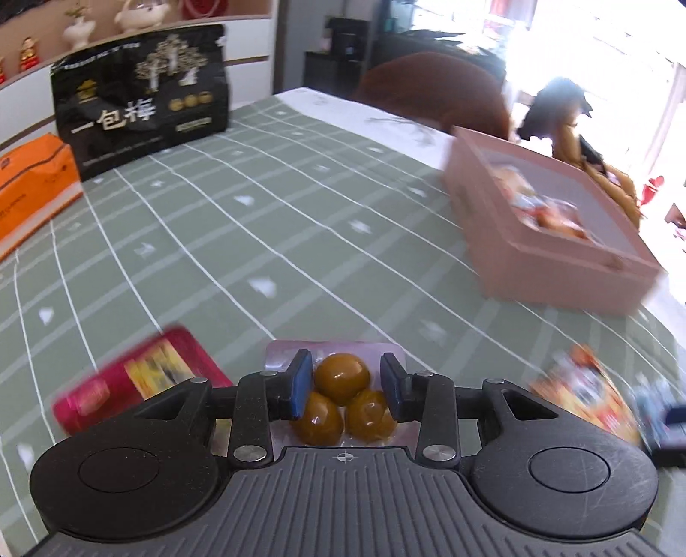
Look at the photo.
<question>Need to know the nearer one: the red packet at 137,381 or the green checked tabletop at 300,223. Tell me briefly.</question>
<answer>The red packet is nearer the lens.</answer>
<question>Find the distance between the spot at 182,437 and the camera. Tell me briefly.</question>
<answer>I'd say 2.4 in.</answer>
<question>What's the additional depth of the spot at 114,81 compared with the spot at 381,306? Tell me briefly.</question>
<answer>The spot at 114,81 is 1.6 in farther back.</answer>
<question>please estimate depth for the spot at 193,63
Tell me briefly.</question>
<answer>I'd say 12.5 in.</answer>
